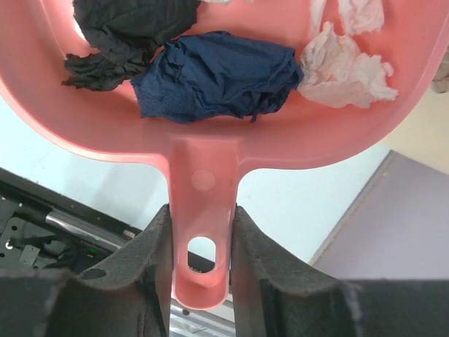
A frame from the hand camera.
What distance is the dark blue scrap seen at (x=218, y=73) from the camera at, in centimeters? 10.8
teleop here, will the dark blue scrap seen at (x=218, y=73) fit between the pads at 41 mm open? Yes
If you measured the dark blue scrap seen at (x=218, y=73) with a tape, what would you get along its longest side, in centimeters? 6.1
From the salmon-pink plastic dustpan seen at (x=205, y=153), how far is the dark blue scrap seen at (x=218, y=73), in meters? 0.029
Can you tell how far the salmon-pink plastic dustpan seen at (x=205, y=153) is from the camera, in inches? 4.6
